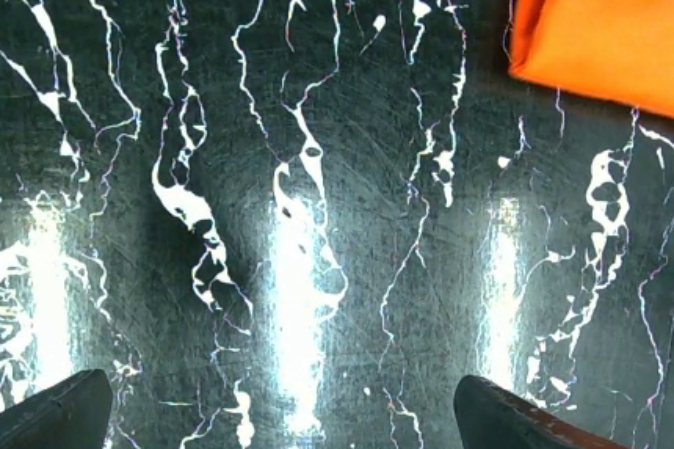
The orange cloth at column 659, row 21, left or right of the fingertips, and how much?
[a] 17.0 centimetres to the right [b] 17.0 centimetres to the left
[a]
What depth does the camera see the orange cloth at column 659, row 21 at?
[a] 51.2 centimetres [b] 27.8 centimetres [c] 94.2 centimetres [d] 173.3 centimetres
[b]
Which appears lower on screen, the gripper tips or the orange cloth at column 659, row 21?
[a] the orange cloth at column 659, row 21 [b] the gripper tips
[b]
